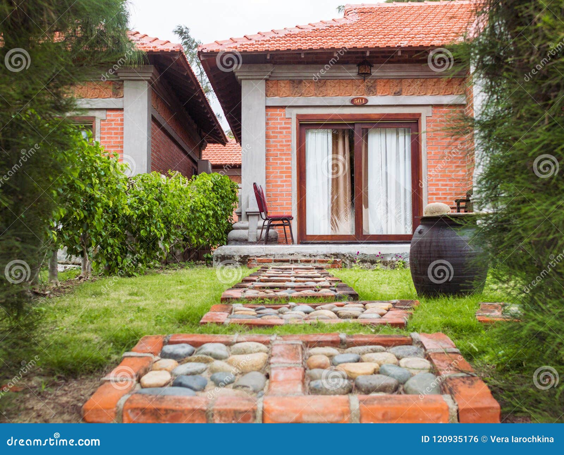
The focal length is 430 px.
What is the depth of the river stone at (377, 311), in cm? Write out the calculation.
Endpoints: (366, 309), (386, 313)
Real span ≈ 13.9 cm
Span in pixels = sqrt((386 - 366)^2 + (313 - 309)^2) = 20 px
Distance from the camera = focal length * real span / span in pixels = 430 * 13.9 / 20 = 298.9 cm
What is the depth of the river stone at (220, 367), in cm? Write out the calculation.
Endpoints: (208, 367), (234, 369)
Real span ≈ 11.2 cm
Span in pixels = sqrt((234 - 208)^2 + (369 - 367)^2) = 26 px
Distance from the camera = focal length * real span / span in pixels = 430 * 11.2 / 26 = 185.2 cm
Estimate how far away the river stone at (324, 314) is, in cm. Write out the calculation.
Endpoints: (307, 315), (337, 316)
Real span ≈ 19.6 cm
Span in pixels = sqrt((337 - 307)^2 + (316 - 315)^2) = 30 px
Distance from the camera = focal length * real span / span in pixels = 430 * 19.6 / 30 = 280.9 cm
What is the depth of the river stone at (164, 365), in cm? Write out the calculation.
Endpoints: (152, 364), (177, 365)
Real span ≈ 11.3 cm
Span in pixels = sqrt((177 - 152)^2 + (365 - 364)^2) = 25 px
Distance from the camera = focal length * real span / span in pixels = 430 * 11.3 / 25 = 194.4 cm
